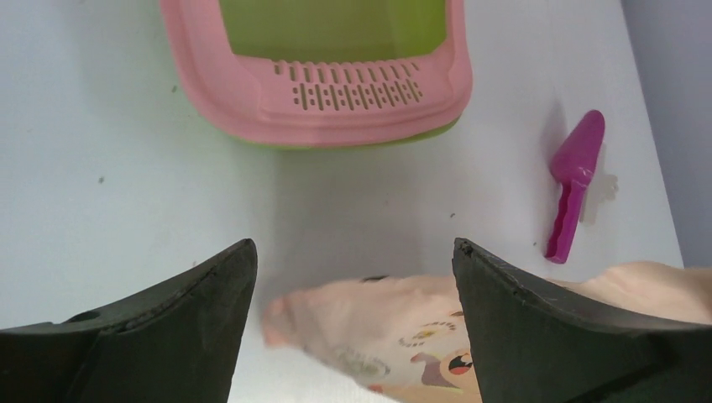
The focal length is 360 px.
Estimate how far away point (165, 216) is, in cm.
31.9
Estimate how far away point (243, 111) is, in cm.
26.4
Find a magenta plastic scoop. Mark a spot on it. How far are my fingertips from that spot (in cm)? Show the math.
Where the fingertips would meet: at (353, 246), depth ≈ 14.9 cm
Magenta plastic scoop: at (572, 167), depth ≈ 48.8 cm
Ahead = object depth - fingertip depth = 48.8 - 14.9 = 33.9 cm
Right of the fingertips ≈ 29.4 cm
Down from the fingertips ≈ -6.7 cm
Total distance = √(ahead² + right² + down²) = √(33.9² + 29.4² + (-6.7)²) = 45.4 cm
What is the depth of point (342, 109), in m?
0.296
